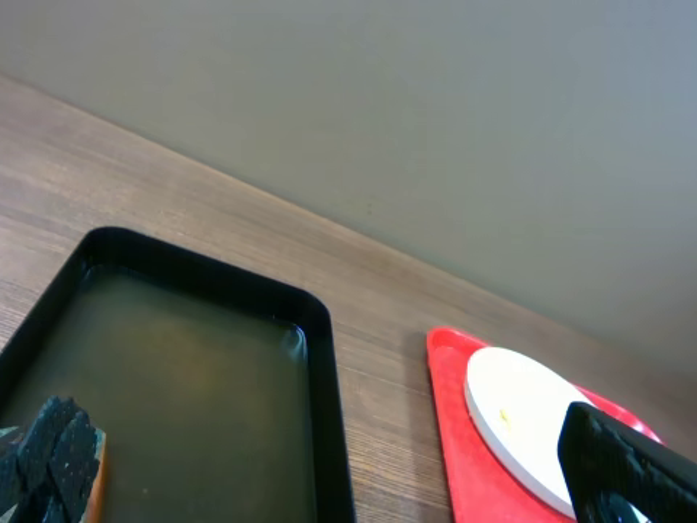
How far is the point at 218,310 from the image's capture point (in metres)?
0.361

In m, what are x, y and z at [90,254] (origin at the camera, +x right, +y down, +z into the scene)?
(-0.179, -0.005, 0.318)

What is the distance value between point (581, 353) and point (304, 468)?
0.512m

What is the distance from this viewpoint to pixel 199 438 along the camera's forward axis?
26.7cm

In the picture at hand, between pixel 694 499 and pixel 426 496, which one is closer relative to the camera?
pixel 694 499

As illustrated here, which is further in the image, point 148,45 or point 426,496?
point 148,45

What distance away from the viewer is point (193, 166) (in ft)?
1.859

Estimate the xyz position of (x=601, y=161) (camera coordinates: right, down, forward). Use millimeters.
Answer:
(322, -127, 613)

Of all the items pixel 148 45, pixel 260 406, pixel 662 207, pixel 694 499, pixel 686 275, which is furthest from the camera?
pixel 686 275

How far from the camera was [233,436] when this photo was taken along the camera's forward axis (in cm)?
27.9

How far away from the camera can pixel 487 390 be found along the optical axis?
0.448m

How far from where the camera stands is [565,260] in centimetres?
68.3

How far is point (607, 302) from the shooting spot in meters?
0.722

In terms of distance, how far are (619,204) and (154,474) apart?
64.1 centimetres

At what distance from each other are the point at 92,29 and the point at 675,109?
27.10 inches

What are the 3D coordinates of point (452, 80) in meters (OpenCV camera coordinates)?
(0.120, -0.211, 0.555)

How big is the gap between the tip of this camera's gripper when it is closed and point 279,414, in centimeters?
22.7

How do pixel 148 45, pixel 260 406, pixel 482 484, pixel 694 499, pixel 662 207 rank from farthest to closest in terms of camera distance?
1. pixel 662 207
2. pixel 148 45
3. pixel 482 484
4. pixel 260 406
5. pixel 694 499

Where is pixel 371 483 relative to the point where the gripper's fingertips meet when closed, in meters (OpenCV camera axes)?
(0.020, 0.111, 0.213)

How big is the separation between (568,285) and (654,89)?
277 mm

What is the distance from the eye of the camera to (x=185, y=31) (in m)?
0.513

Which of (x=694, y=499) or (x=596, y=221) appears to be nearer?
(x=694, y=499)

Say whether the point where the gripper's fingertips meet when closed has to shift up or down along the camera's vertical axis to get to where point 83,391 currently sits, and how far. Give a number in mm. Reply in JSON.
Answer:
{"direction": "down", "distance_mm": 39}

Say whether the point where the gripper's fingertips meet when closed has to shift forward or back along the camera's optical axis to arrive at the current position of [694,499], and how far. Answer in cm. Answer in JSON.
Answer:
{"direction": "back", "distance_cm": 3.2}

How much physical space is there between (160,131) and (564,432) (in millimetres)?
577

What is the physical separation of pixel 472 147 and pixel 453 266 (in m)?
0.173

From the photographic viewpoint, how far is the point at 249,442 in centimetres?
28.1
